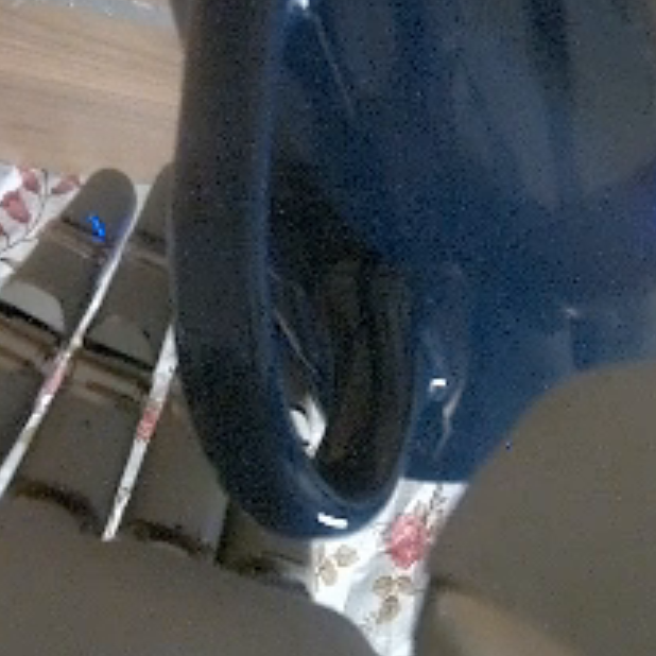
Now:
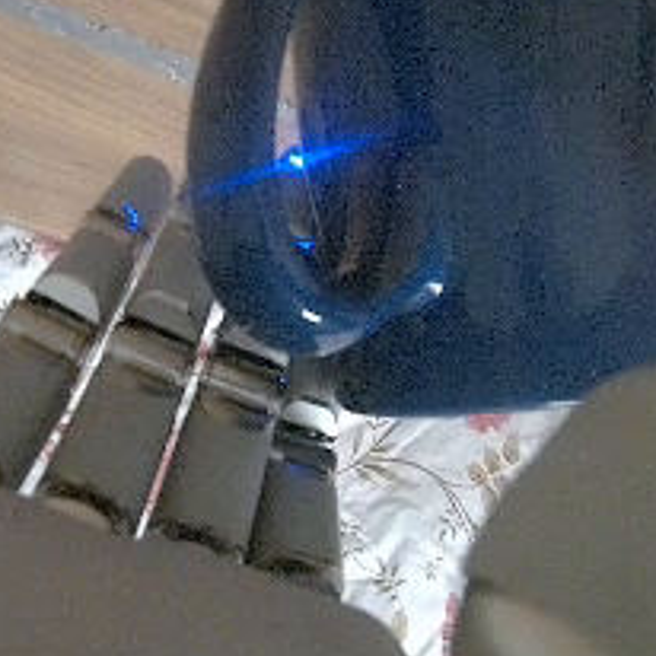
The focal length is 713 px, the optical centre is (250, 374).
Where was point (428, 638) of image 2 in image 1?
hidden
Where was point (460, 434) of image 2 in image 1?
hidden
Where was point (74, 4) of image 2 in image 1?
out of view
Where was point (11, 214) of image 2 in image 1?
out of view
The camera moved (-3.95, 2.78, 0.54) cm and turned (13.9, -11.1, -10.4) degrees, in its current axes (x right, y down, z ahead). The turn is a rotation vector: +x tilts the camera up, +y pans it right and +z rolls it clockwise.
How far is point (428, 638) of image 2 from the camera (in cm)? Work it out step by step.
Match in image 1: hidden, so can't triangulate
Depth by eye: about 55.6 cm
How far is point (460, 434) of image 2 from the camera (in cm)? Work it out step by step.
Match in image 1: hidden, so can't triangulate
Depth by eye: about 60.4 cm
